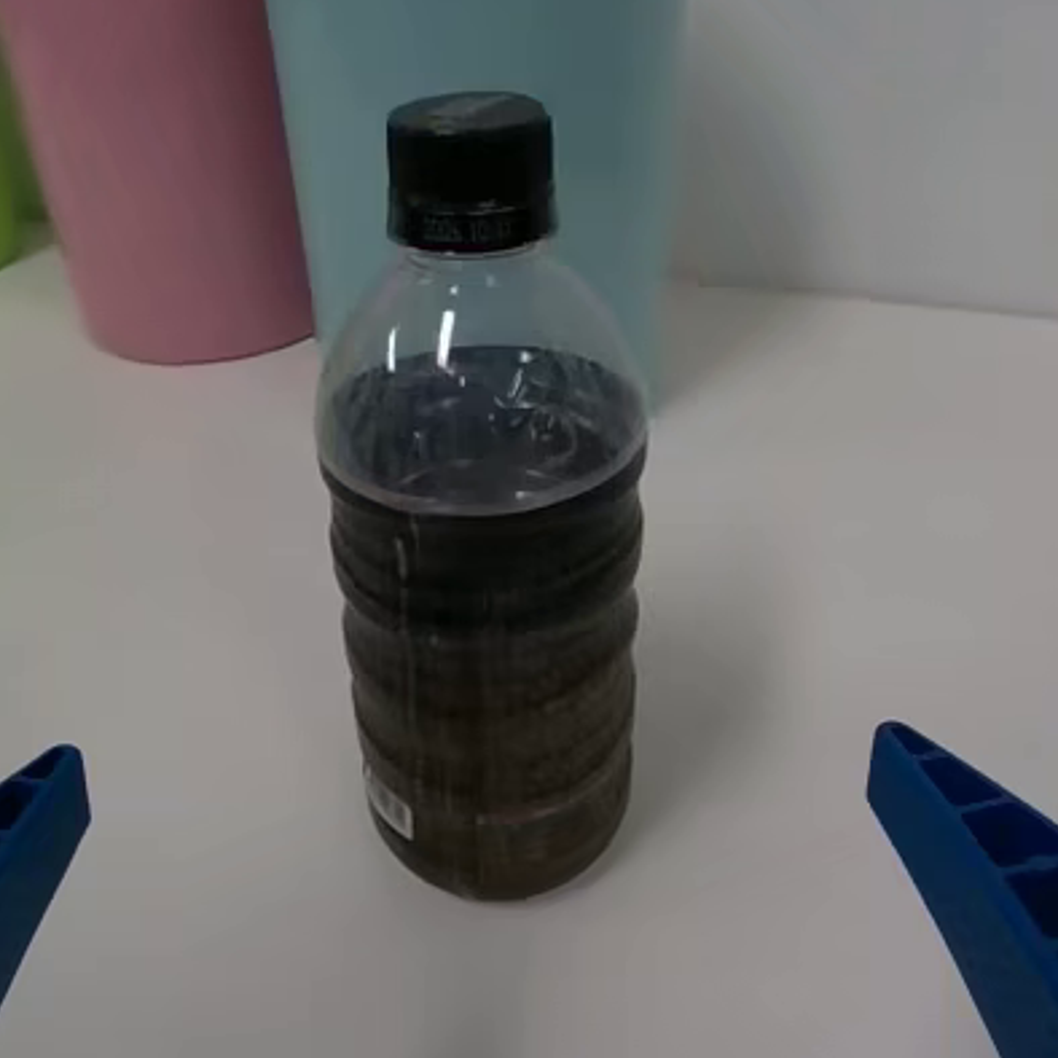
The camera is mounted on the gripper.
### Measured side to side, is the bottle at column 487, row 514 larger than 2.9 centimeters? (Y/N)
Y

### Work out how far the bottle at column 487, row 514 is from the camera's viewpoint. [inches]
Estimated at 7.7 inches.

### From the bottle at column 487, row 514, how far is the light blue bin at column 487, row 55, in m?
It's about 0.204 meters.

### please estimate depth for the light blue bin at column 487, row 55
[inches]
Roughly 13.4 inches.

